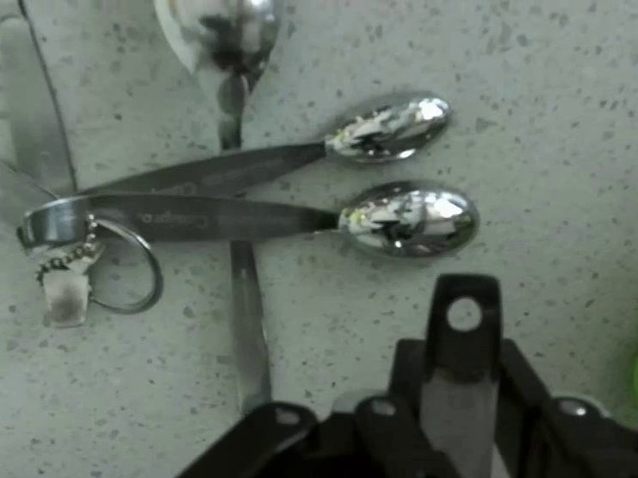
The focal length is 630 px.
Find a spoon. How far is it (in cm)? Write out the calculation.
Position in the image: (408, 220)
Opposite edges: (24, 220), (479, 220)
Span in pixels = 479 - 24 = 455 px
Real span: about 13.6 cm
Distance from the camera = focal length * real span / span in pixels = 630 * 13.6 / 455 = 18.8 cm
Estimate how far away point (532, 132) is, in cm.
20.7
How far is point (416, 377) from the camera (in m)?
0.144
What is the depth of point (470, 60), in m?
0.193
